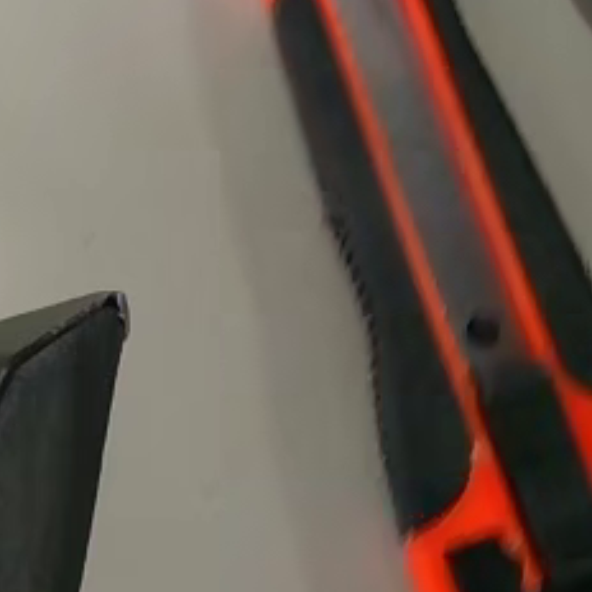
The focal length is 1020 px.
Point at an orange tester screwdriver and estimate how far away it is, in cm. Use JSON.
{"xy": [521, 491], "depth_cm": 14.7}
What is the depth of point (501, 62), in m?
0.181
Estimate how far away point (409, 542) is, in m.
0.149
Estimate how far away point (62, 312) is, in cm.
9.3
